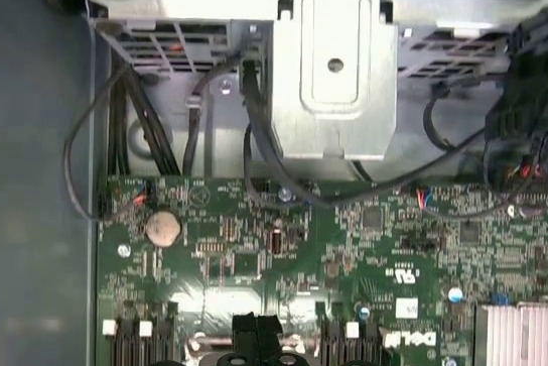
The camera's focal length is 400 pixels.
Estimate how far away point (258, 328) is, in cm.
14.6
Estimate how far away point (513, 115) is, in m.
0.174
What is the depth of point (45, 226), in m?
0.180
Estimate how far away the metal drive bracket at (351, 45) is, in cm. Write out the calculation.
Physical span ≈ 4.8 cm
Opposite edges: (272, 45), (396, 45)
Span in the image = 396 - 272 = 124 px
Depth = focal length * physical span / span in the image = 400 * 4.8 / 124 = 15.5 cm
